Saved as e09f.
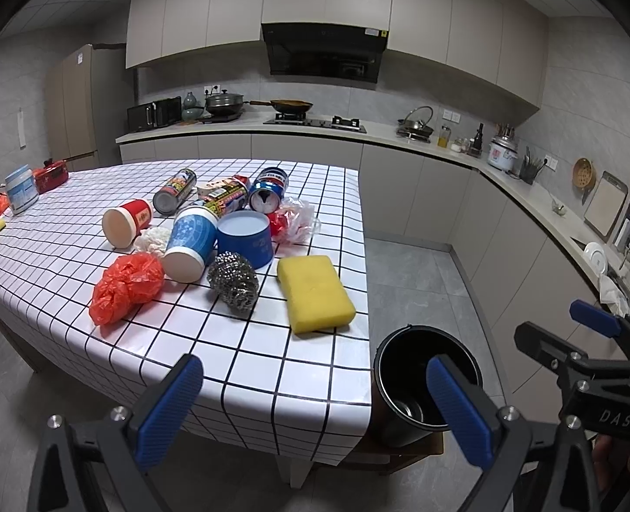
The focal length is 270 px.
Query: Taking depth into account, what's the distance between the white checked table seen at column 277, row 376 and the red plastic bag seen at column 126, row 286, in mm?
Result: 192 mm.
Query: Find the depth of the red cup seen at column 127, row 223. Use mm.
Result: 337 mm.
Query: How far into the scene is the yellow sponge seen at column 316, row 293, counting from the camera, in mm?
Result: 285 mm.
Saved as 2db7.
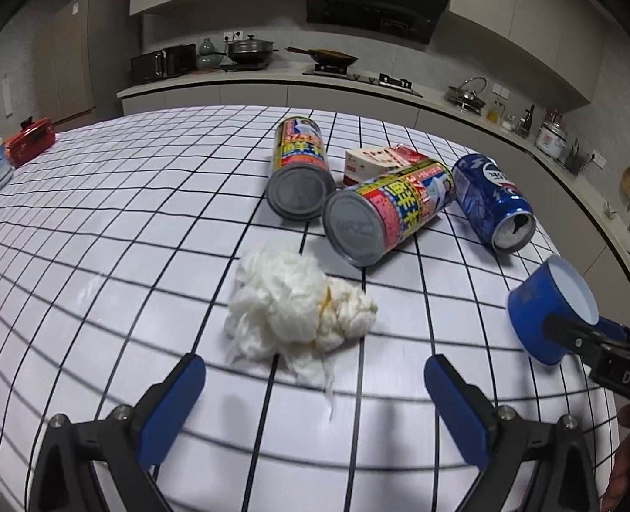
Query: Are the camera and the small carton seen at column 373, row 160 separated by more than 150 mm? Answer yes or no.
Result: Yes.
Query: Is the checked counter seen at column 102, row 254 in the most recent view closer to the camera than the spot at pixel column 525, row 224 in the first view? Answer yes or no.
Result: Yes.
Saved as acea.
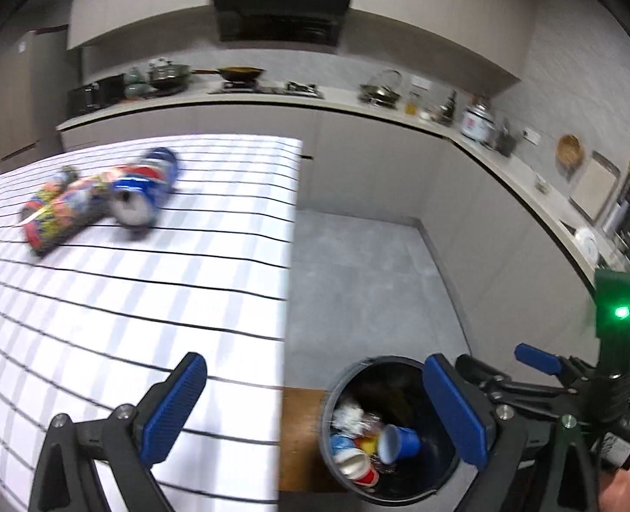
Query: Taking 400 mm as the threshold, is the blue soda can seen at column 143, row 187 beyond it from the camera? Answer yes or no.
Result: No.
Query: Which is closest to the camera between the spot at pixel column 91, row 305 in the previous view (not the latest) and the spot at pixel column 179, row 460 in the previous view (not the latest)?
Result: The spot at pixel column 179, row 460 in the previous view (not the latest).
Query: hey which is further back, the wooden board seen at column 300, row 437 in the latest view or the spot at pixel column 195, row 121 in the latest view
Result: The spot at pixel column 195, row 121 in the latest view.
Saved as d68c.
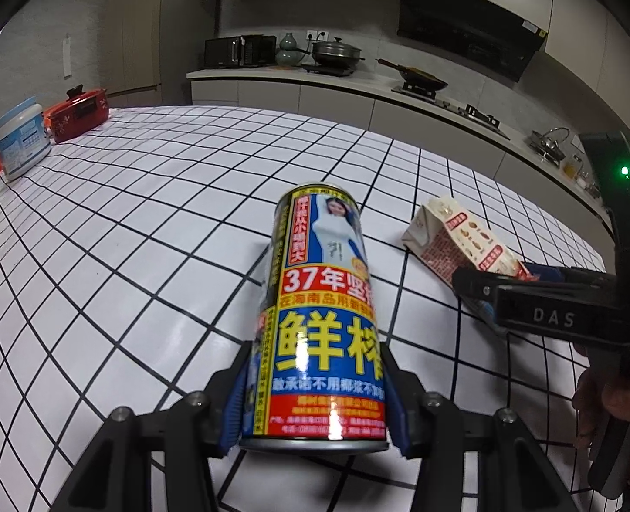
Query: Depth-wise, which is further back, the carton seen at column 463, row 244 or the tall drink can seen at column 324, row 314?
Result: The carton.
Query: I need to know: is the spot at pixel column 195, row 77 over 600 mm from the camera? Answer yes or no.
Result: Yes.
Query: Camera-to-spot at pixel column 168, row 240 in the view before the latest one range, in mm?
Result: 245 mm.
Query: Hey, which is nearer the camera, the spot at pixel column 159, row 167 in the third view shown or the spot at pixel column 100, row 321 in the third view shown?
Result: The spot at pixel column 100, row 321 in the third view shown.
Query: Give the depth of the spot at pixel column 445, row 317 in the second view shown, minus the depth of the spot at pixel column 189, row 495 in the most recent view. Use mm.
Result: 128 mm.
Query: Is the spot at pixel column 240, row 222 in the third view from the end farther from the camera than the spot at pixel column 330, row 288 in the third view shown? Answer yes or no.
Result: No.
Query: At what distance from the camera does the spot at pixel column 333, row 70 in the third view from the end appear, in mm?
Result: 1451 mm.
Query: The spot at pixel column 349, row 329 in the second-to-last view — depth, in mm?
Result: 1235 mm.
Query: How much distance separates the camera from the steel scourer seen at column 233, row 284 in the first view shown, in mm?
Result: 265 mm.
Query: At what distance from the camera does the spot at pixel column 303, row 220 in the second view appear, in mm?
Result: 216 mm.
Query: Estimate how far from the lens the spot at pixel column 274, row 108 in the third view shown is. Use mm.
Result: 1411 mm.
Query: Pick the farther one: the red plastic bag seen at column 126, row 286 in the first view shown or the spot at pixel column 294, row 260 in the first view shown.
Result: The spot at pixel column 294, row 260 in the first view shown.
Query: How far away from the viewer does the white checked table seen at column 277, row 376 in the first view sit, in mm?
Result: 222 mm.
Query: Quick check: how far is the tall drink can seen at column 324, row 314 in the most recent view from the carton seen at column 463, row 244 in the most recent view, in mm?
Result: 132 mm.
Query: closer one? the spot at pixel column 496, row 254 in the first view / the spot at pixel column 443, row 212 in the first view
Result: The spot at pixel column 496, row 254 in the first view.
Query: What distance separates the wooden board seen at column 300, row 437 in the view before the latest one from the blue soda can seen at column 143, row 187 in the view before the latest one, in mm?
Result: 548 mm.
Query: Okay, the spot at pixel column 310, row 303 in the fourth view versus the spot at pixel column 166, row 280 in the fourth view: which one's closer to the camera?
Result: The spot at pixel column 310, row 303 in the fourth view.
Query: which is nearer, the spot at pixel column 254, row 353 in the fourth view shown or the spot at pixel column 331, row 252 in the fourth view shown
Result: The spot at pixel column 254, row 353 in the fourth view shown.
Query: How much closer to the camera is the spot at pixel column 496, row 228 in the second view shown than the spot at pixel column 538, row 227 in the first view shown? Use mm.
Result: 776 mm.
